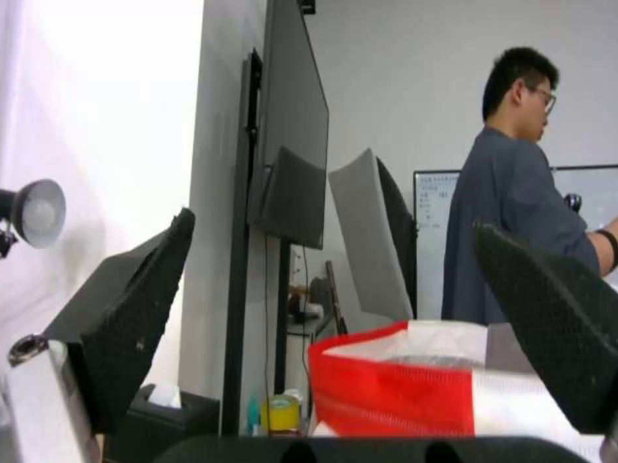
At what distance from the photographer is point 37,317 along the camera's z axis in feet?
3.103

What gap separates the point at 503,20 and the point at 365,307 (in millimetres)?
2148

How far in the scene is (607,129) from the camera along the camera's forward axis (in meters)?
2.308

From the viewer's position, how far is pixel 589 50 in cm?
238.8

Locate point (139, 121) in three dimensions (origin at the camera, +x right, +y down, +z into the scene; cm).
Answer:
(-46.4, -22.5, 86.8)

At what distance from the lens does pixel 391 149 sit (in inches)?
108.00

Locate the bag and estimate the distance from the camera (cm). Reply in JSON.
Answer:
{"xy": [400, 383], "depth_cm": 20.1}

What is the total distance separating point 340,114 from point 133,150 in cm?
225.9

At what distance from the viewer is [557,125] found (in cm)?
240.7

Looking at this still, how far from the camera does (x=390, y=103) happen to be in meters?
2.782

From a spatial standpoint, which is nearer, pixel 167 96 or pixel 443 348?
pixel 443 348

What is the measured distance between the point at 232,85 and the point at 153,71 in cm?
23.7

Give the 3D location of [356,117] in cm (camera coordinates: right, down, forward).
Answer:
(42.5, -76.1, 285.7)

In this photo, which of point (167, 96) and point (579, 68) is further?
point (579, 68)

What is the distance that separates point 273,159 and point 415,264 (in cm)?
122.0

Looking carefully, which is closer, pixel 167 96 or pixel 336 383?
pixel 336 383

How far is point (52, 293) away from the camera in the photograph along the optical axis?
0.935 metres

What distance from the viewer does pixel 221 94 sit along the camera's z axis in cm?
95.8
